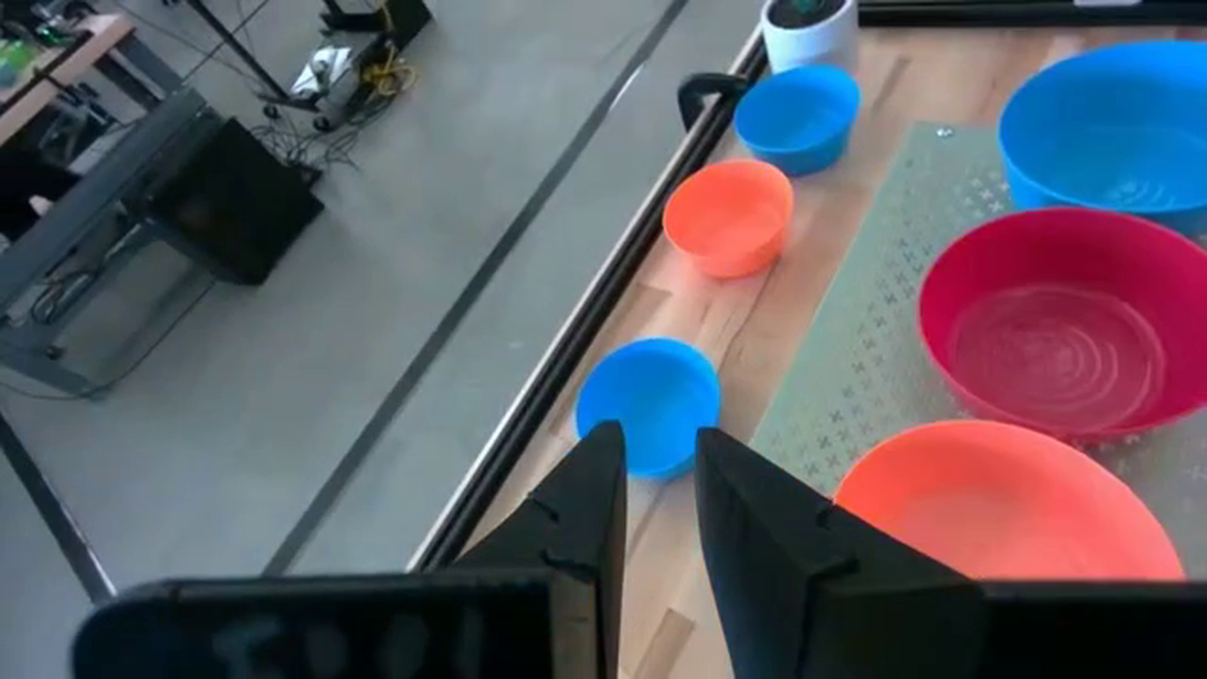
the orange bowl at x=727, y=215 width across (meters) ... 0.117
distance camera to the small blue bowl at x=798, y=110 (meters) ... 0.642
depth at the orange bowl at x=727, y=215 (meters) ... 0.606
